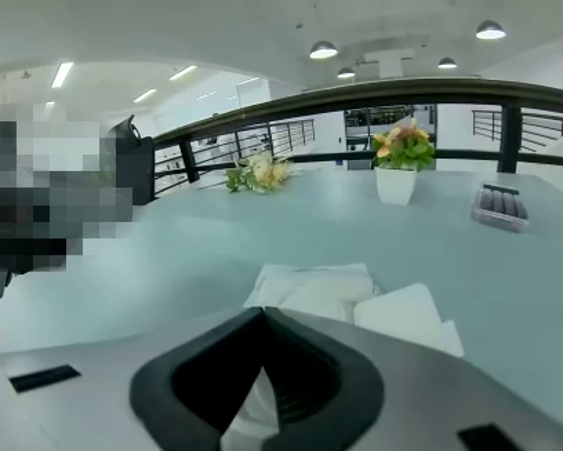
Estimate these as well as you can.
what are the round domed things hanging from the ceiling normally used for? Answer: lighting up the room
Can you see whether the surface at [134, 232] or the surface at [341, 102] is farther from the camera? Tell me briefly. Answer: Probably the surface at [341, 102].
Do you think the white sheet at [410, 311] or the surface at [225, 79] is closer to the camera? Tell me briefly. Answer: The white sheet at [410, 311] sits closer.
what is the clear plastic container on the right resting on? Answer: it's resting on the pale blue-green tabletop.
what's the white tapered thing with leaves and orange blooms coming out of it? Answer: a flower pot
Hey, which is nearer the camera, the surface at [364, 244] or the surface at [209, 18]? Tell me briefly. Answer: That's the surface at [364, 244].
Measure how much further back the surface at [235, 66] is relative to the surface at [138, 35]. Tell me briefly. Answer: 149.4 centimetres, approximately.
